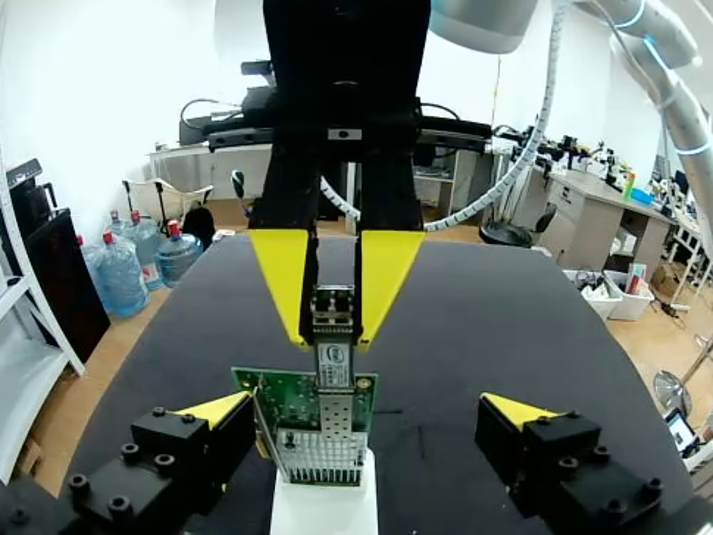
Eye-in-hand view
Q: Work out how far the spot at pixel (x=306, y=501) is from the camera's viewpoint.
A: 18.6 centimeters
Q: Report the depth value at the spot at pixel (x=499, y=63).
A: 212.5 centimeters
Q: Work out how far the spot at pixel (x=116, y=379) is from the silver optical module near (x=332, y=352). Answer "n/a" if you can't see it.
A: 32.3 centimeters
